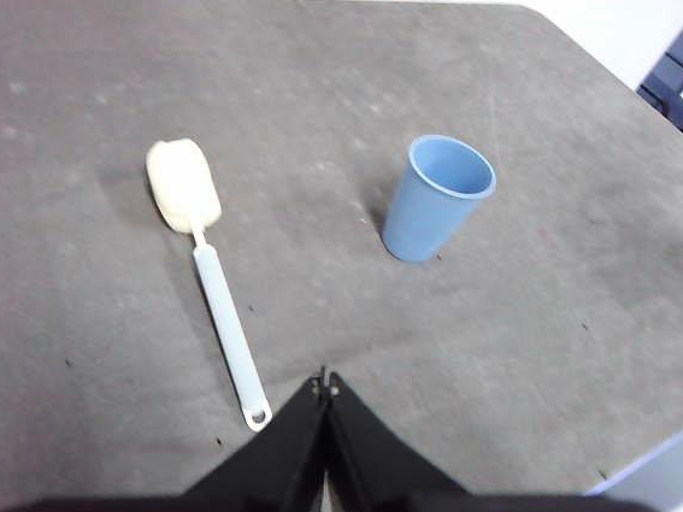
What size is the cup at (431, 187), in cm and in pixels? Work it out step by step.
Actual span ~ 12.0 cm
Edge pixels: (383, 240), (470, 147)
Span in pixels = sqrt((470 - 383)**2 + (240 - 147)**2) = 127 px
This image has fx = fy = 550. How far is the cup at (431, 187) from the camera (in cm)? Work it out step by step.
Distance from the camera = focal length * actual span / span in pixels = 550 * 12.0 / 127 = 52.0 cm
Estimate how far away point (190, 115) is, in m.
0.610
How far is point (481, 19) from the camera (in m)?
0.990
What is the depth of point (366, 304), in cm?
50.5
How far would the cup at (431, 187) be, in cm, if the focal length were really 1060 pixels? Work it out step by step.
Distance from the camera = focal length * actual span / span in pixels = 1060 * 12.0 / 127 = 100.2 cm
